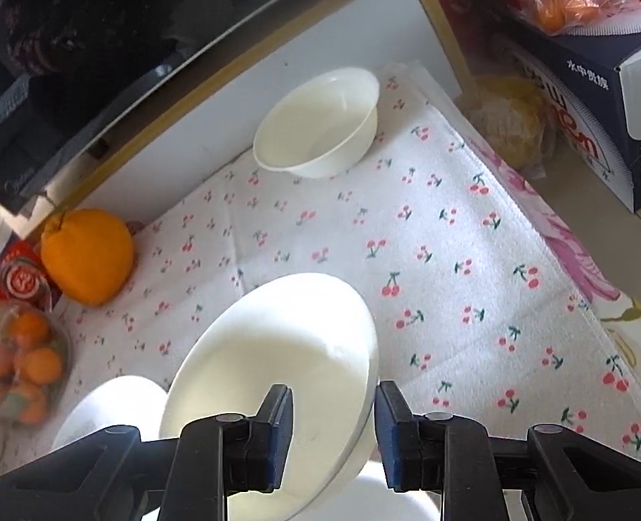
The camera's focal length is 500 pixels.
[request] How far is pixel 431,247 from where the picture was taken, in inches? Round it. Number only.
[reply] 12
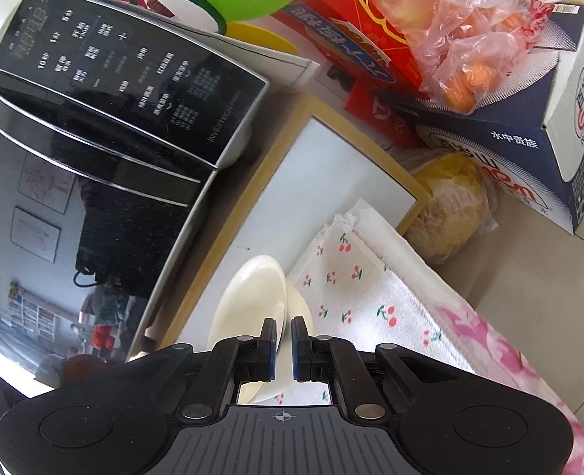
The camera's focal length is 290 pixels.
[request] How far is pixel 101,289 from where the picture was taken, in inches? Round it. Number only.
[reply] 9
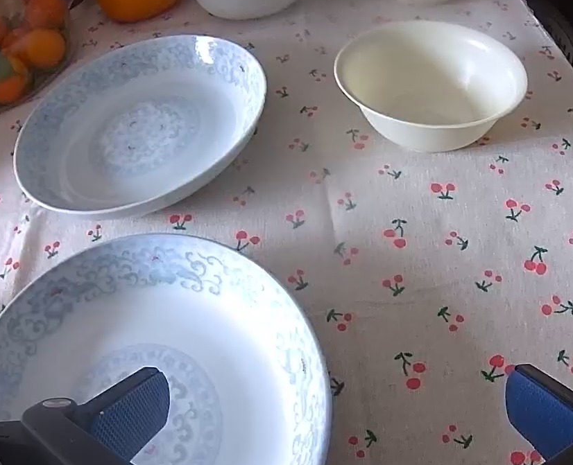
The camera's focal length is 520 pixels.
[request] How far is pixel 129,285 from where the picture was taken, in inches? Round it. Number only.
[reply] 10
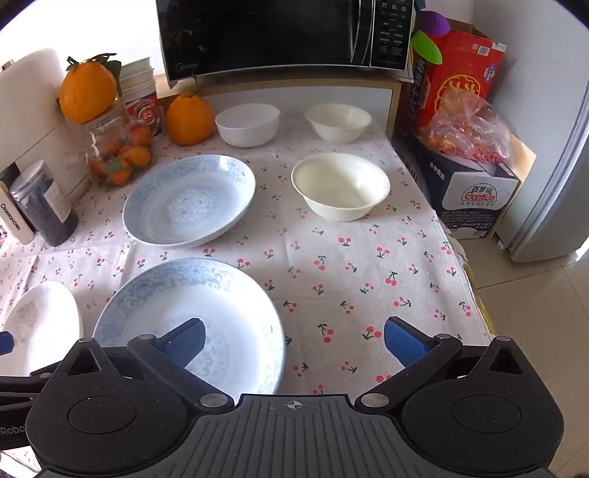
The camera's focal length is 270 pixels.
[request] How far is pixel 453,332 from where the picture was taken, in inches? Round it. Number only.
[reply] 9
